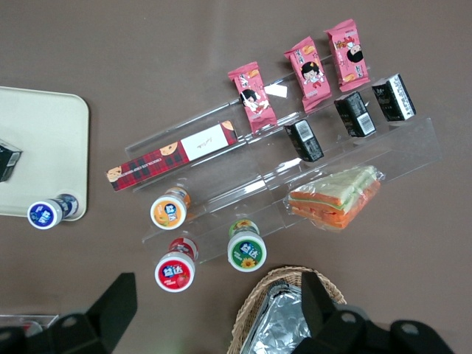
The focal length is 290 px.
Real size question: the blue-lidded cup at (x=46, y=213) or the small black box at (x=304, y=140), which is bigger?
the blue-lidded cup
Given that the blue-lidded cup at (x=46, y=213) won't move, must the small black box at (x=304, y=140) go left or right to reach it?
left
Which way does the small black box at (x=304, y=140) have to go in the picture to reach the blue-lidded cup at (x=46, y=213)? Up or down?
down
